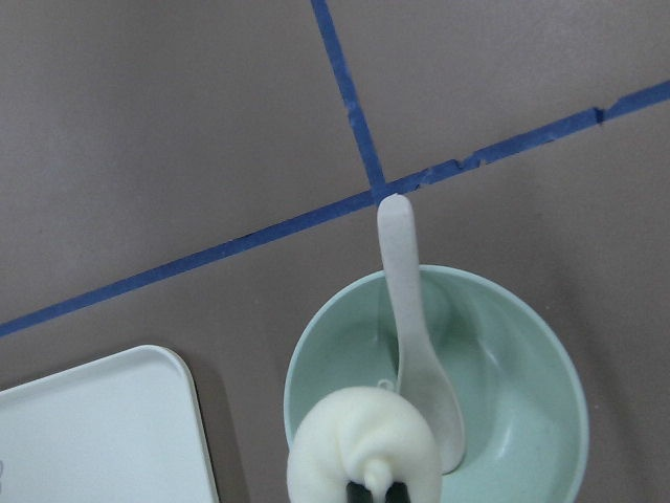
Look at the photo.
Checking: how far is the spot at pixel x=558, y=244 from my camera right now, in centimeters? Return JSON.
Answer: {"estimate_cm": 26.4}
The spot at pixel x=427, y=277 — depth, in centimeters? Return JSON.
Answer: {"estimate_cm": 23.7}
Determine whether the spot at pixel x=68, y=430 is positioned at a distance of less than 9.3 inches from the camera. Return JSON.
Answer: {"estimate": false}
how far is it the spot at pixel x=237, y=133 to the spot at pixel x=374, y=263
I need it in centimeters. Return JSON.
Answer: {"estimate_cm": 13.5}
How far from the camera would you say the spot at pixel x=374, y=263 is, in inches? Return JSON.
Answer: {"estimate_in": 11.6}
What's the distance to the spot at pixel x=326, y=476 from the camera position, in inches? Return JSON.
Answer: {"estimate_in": 6.6}
